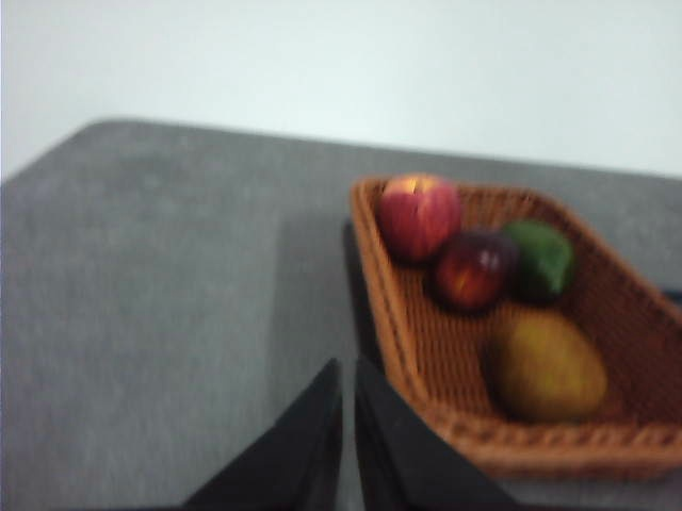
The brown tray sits 31.7 centimetres from the camera.
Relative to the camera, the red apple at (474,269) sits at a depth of 33.0 centimetres.
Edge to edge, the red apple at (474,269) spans 5.1 centimetres.
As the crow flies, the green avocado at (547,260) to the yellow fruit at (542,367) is 12.2 centimetres.
